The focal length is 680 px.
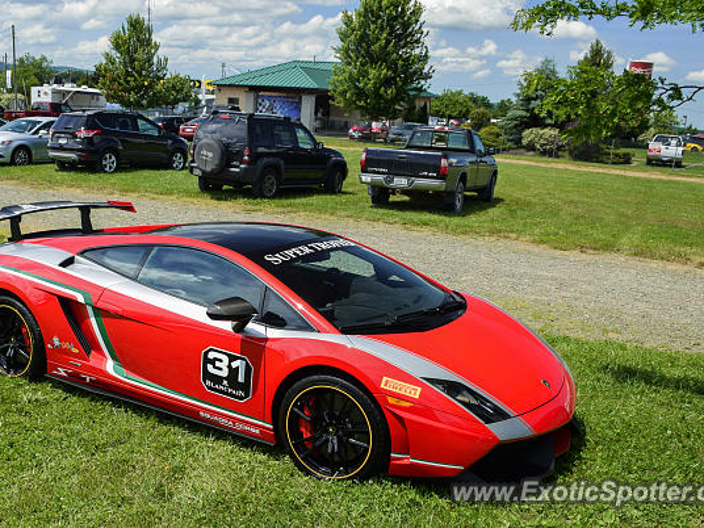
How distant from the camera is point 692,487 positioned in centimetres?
395

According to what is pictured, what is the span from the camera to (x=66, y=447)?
412 centimetres

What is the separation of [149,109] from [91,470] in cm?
5397

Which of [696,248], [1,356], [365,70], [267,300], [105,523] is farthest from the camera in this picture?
[365,70]

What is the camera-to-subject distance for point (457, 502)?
364cm

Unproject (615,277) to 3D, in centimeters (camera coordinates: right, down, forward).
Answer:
(383, 20, 996)

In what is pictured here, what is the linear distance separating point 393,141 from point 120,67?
1946cm

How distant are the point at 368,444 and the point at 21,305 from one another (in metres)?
2.75

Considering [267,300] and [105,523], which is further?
[267,300]

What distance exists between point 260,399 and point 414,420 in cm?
94

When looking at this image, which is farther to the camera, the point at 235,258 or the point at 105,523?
the point at 235,258

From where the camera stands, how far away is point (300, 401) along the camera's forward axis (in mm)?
3784

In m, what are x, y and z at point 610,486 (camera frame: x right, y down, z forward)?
(1.47, 1.27, 3.91)

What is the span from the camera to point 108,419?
4.47 m

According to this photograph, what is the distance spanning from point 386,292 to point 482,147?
43.6 ft

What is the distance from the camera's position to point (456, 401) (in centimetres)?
351

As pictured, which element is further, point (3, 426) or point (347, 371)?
point (3, 426)

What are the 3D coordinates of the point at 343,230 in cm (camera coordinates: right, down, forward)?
(-16, -63, 1276)

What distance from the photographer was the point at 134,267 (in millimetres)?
4519

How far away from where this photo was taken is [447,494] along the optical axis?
3702 mm

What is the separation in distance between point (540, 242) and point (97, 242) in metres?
9.44

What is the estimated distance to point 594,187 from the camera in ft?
78.9

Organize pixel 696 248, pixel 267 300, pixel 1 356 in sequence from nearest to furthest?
pixel 267 300
pixel 1 356
pixel 696 248
